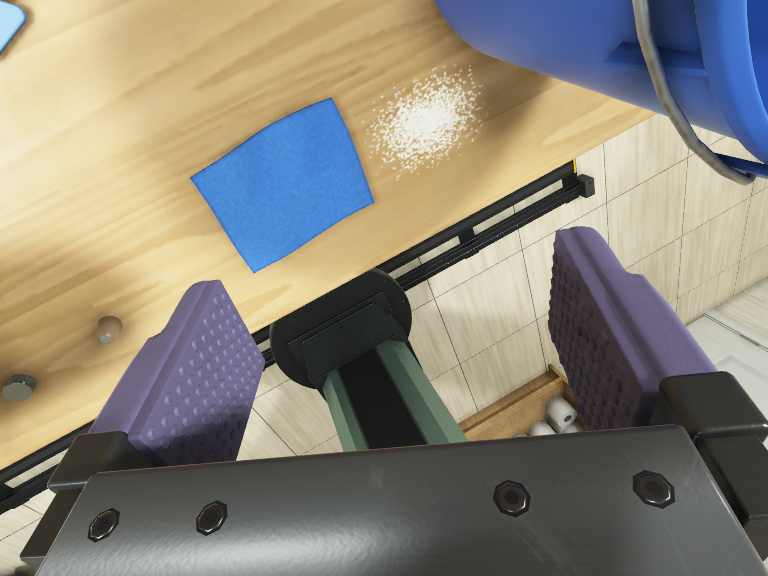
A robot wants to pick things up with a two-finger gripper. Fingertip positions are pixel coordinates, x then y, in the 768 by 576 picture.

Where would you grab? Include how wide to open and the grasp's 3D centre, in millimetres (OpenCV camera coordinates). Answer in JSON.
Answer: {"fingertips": [[82, 321], [134, 330]], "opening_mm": 38, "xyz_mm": [-236, 33, 365]}

